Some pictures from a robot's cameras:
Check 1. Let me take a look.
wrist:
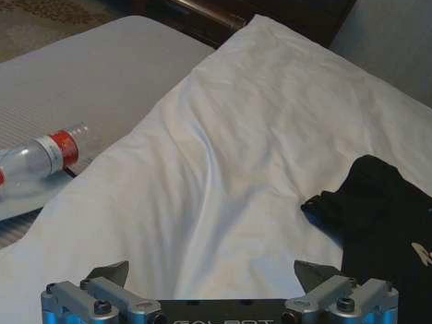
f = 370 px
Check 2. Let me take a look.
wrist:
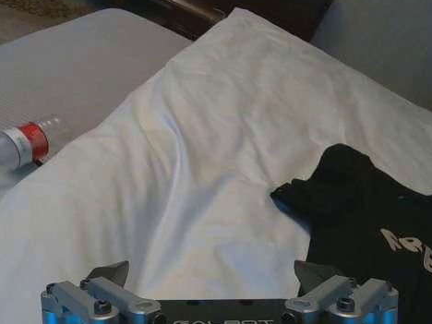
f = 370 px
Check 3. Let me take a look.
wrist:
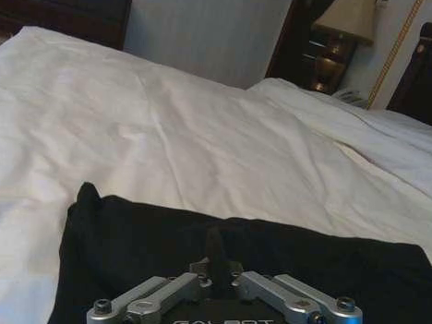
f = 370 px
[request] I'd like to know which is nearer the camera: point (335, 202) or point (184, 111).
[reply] point (335, 202)
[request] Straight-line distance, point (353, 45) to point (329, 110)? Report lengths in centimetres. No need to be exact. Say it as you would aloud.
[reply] one hundred fifty-nine centimetres
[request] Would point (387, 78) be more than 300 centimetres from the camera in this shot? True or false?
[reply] false
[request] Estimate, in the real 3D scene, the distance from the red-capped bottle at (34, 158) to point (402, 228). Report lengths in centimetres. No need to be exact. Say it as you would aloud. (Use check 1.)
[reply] fifty-nine centimetres
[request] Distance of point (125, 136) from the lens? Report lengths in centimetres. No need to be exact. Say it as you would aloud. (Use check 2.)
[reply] forty-six centimetres
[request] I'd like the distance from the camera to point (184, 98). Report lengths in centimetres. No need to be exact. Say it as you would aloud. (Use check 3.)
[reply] one hundred seven centimetres
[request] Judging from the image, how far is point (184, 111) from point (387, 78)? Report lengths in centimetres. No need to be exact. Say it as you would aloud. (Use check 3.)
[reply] one hundred ninety-eight centimetres
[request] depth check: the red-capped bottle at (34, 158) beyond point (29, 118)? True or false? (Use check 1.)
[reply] false
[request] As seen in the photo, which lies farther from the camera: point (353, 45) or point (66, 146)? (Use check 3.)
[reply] point (353, 45)
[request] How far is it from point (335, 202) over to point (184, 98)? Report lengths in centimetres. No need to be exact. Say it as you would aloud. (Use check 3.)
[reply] fifty-five centimetres
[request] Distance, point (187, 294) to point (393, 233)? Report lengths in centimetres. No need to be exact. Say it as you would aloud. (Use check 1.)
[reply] thirty-five centimetres
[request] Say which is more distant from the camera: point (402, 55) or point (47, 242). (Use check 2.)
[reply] point (402, 55)
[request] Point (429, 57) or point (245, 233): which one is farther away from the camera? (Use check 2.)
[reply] point (429, 57)
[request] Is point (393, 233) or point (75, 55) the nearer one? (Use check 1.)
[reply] point (393, 233)
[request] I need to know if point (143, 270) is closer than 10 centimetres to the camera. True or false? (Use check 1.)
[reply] false
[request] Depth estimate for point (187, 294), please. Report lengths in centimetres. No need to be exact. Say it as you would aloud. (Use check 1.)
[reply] thirty-five centimetres
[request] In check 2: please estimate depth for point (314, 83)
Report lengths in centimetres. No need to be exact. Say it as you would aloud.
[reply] one hundred eight centimetres
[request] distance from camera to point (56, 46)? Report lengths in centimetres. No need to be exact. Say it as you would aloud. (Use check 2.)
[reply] one hundred four centimetres
